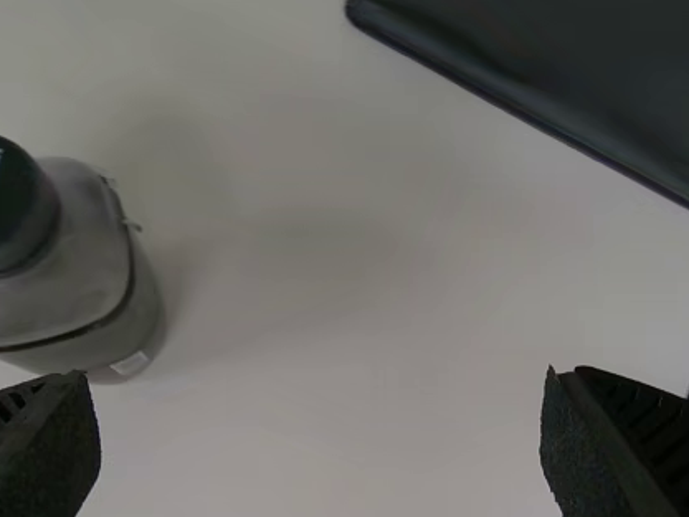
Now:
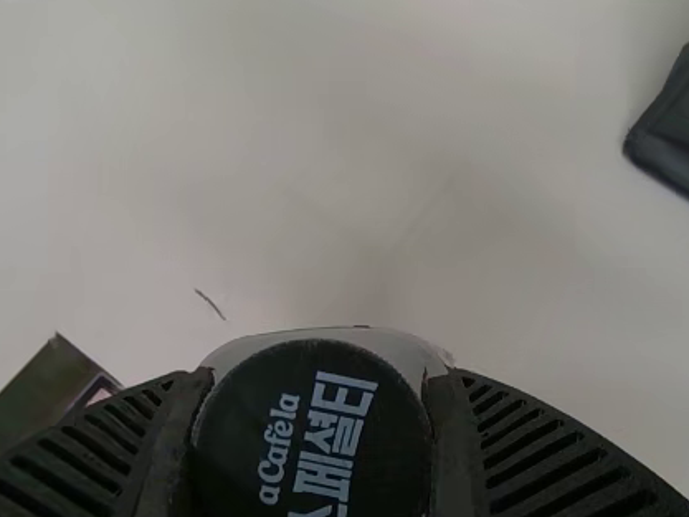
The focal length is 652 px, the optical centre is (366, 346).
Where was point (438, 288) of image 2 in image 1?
[195, 149]
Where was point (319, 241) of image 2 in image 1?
[82, 117]
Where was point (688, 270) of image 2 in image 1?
[410, 115]
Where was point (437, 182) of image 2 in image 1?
[186, 56]
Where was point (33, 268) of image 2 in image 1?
out of view
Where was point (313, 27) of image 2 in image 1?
out of view
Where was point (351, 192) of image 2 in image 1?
[107, 71]
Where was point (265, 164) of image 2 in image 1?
[22, 50]
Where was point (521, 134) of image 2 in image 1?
[259, 8]
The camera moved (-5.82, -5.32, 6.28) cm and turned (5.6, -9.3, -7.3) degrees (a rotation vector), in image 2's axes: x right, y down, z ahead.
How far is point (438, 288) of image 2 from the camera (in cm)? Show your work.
Same point in image 1: (195, 149)
Lens distortion: small
With the camera's turn undone = (195, 149) rotated by (-5.6, 9.3, 7.3) degrees = (328, 208)
Disparity in x = 328 - 438 = -110 px
Pixels from centre = 328 - 366 = -38 px
Depth = (focal length · move right - pixels from centre · move ahead) / disparity = (652 · (-5.82) - (-38) · 6.28) / (-110) = (-3794.64 - (-238.64)) / (-110) = -3556 / (-110) = 32.3 cm
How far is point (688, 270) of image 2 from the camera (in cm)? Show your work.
Same point in image 1: (410, 115)
Lens distortion: small
With the camera's turn undone = (410, 115) rotated by (-5.6, 9.3, 7.3) degrees = (541, 193)
Disparity in x = 541 - 688 = -147 px
Pixels from centre = 541 - 366 = 175 px
Depth = (focal length · move right - pixels from centre · move ahead) / disparity = (652 · (-5.82) - 175 · 6.28) / (-147) = (-3794.64 - 1099) / (-147) = -4893.64 / (-147) = 33.3 cm
